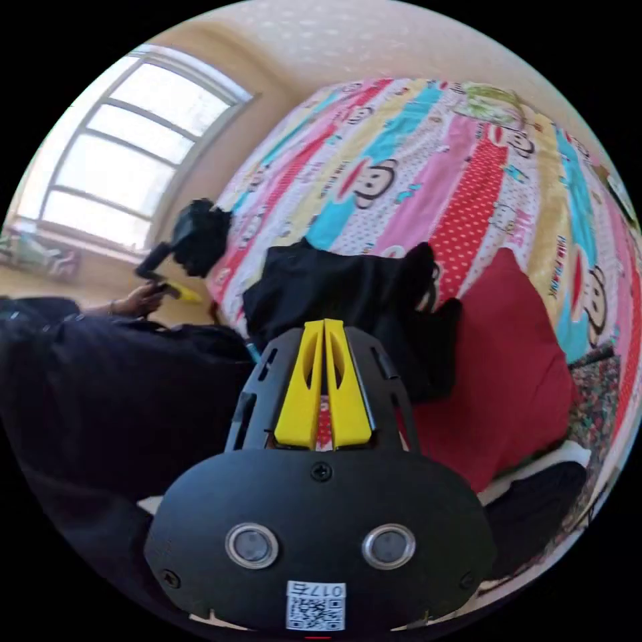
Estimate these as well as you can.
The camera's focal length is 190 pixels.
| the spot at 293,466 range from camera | 45 mm |
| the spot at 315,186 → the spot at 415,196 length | 310 mm |
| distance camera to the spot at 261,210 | 604 mm |
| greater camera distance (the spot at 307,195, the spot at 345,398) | the spot at 307,195 |
